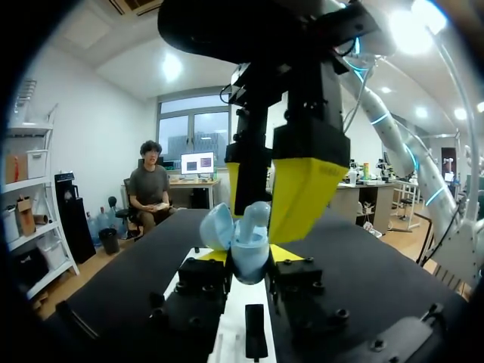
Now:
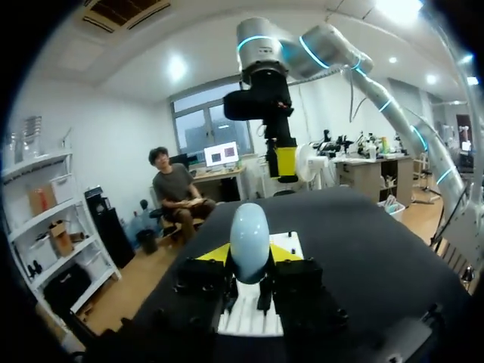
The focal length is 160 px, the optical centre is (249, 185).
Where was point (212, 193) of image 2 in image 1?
[180, 201]
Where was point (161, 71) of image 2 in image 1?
[155, 67]
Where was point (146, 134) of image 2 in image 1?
[127, 129]
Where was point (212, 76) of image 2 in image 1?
[203, 82]
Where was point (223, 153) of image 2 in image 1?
[199, 163]
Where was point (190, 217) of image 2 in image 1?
[153, 222]
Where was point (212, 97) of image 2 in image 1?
[200, 105]
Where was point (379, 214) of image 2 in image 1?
[362, 235]
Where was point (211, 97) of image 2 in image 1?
[198, 104]
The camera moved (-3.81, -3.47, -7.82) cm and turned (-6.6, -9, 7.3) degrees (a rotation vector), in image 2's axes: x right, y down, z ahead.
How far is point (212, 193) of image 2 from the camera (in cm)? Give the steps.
Match in image 1: (180, 201)
Lens distortion: too large to triangulate
Depth by eye ≈ 260.1 cm
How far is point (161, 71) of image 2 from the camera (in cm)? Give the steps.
Match in image 1: (155, 67)
Lens distortion: too large to triangulate
Depth by eye ≈ 170.0 cm
